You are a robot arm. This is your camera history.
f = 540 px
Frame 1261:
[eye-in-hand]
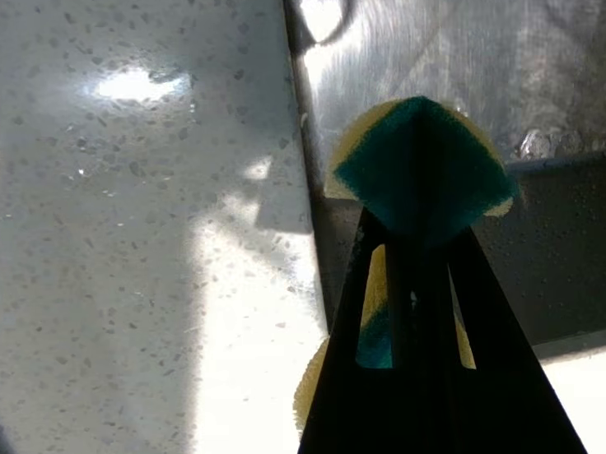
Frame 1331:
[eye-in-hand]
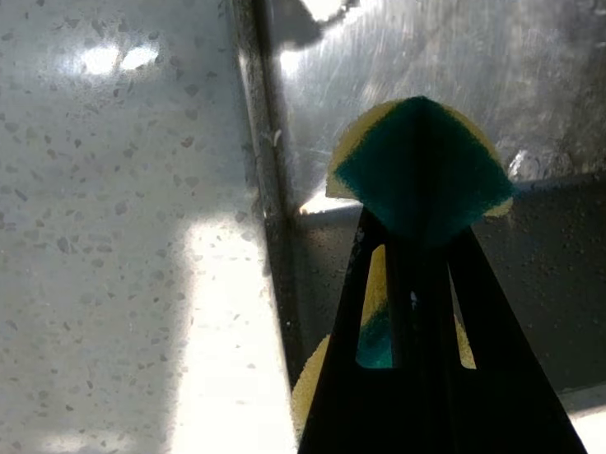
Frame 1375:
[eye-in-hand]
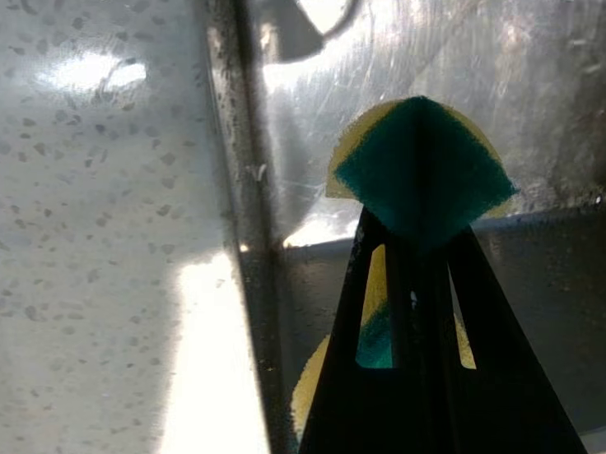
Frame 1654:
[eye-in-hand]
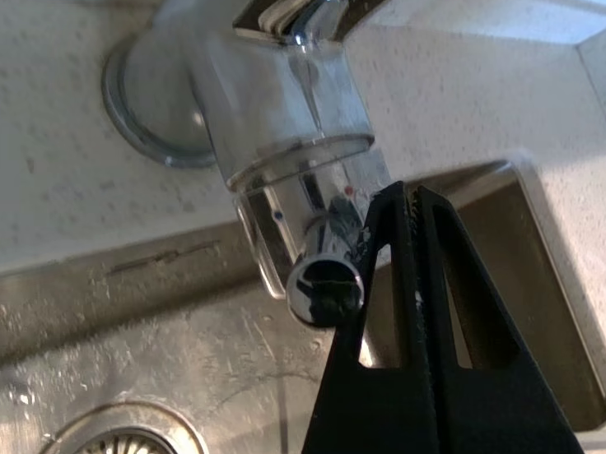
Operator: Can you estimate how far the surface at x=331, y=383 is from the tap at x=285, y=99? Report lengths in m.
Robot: It comes to 0.085 meters.
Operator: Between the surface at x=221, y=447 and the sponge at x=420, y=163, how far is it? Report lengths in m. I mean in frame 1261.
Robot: About 0.222 meters.
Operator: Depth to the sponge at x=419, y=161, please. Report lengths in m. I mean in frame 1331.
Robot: It's about 0.103 meters away.
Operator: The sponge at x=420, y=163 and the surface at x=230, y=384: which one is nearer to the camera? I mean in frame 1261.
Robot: The sponge at x=420, y=163 is in front.
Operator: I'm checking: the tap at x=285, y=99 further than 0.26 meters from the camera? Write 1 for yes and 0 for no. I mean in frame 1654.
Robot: 0
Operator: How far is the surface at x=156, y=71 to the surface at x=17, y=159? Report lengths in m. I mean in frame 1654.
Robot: I'd say 0.050 meters.
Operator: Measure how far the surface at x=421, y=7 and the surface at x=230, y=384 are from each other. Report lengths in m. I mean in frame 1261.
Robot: About 0.305 meters.
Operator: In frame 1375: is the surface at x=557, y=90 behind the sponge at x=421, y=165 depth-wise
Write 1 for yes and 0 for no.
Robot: 1
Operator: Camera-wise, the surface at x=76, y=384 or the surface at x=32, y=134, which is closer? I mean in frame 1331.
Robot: Closer: the surface at x=32, y=134
